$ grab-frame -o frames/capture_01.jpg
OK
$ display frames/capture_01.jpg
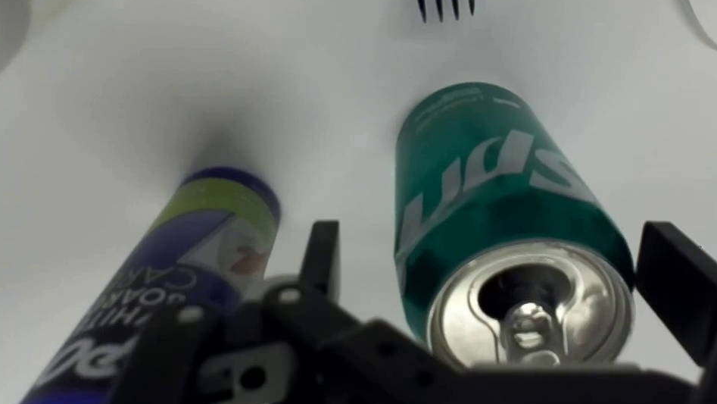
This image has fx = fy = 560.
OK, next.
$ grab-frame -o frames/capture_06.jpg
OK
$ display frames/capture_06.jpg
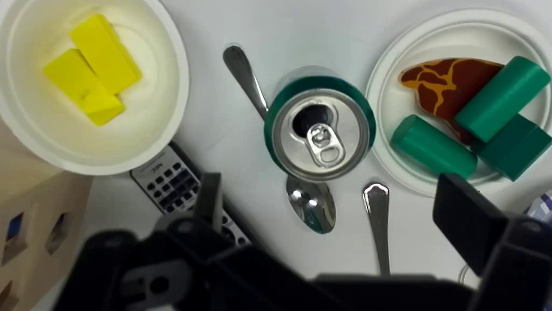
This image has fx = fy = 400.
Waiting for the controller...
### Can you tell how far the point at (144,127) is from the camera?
0.323 metres

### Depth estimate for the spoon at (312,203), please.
0.339 metres

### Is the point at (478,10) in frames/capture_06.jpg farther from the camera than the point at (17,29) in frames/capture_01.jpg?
yes

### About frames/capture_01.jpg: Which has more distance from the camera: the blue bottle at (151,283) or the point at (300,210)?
the point at (300,210)

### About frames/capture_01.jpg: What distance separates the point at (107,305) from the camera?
0.168 metres

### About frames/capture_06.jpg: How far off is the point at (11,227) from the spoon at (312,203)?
0.223 metres

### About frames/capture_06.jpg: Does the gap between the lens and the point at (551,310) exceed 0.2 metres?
yes

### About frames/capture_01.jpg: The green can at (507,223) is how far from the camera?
0.145 metres

